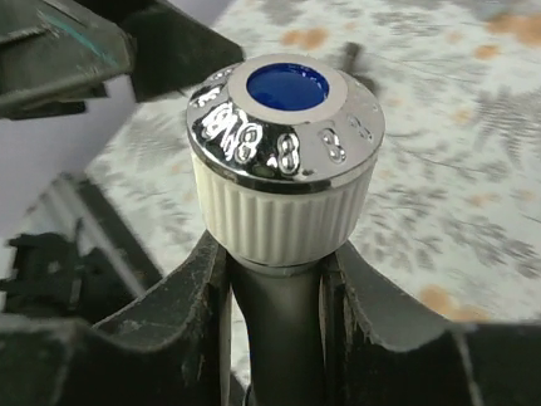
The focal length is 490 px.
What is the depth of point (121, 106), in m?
0.848
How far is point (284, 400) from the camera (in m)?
0.124
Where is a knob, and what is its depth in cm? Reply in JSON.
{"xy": [285, 130], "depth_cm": 8.4}
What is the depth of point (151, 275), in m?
0.612
